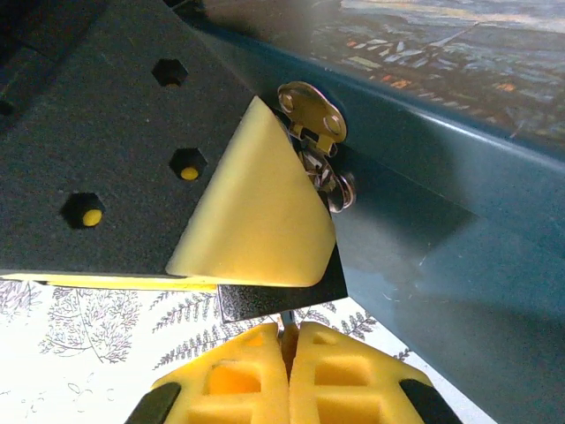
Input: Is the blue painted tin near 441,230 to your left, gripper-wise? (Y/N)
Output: N
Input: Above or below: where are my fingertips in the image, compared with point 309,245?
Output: In the image, the fingertips are below point 309,245.
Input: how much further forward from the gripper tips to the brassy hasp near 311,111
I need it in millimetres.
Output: Looks like 11 millimetres.
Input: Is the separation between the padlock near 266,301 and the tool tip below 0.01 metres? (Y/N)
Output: N
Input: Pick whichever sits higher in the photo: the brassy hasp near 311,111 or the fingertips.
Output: In the photo, the brassy hasp near 311,111 appears higher than the fingertips.
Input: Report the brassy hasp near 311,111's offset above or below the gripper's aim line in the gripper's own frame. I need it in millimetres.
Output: Move the gripper 59 millimetres up.
